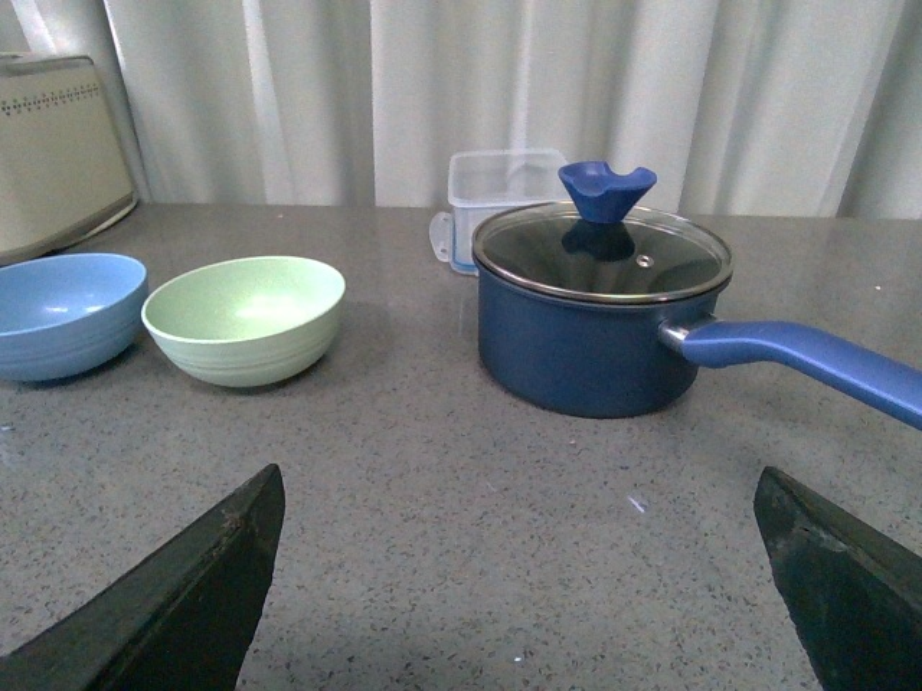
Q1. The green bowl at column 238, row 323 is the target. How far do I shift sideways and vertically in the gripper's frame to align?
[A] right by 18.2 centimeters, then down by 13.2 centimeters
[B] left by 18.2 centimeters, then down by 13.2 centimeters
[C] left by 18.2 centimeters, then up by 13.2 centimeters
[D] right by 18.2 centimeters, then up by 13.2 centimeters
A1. [B]

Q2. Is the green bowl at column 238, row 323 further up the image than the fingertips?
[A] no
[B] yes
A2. [B]

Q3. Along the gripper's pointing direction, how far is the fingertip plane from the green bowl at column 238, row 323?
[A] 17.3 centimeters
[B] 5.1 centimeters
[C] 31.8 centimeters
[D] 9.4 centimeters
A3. [C]

